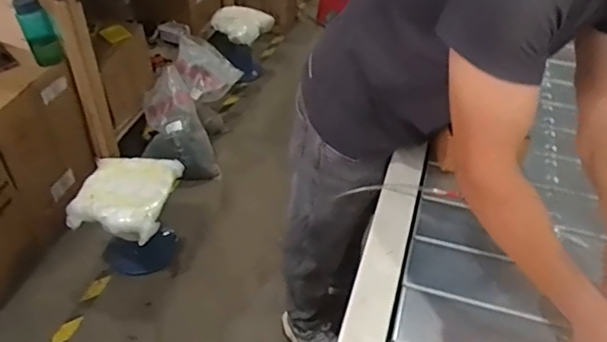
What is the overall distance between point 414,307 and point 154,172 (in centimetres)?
109.8

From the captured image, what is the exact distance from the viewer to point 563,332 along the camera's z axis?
0.748 meters

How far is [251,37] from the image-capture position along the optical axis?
2542mm

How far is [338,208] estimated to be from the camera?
3.395 feet

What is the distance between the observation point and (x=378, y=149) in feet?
3.262

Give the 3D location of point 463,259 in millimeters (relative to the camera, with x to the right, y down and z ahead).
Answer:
(261, 145, 847)

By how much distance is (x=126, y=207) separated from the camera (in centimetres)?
151.4

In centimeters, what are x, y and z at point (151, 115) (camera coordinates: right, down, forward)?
(-62.4, -22.7, 212.8)

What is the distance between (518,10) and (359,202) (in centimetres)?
52.3

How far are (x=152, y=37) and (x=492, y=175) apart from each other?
227.3 cm

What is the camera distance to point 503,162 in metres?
0.650

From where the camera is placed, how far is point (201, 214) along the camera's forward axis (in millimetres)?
1986

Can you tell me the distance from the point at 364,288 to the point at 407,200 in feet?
0.723

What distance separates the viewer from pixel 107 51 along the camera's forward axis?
1949 millimetres

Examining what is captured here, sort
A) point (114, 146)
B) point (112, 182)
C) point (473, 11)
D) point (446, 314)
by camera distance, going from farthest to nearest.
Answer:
point (114, 146)
point (112, 182)
point (446, 314)
point (473, 11)

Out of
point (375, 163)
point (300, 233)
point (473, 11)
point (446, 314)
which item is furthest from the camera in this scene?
point (300, 233)

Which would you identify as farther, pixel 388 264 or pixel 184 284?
pixel 184 284

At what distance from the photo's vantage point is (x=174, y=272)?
172.8 cm

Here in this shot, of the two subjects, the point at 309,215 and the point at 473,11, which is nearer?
the point at 473,11

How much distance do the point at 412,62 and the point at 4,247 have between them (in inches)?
59.42

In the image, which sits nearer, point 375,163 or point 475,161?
point 475,161

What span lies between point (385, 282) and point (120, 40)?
1.551 meters

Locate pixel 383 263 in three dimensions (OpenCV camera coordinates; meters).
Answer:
(0.126, 0.147, 0.824)
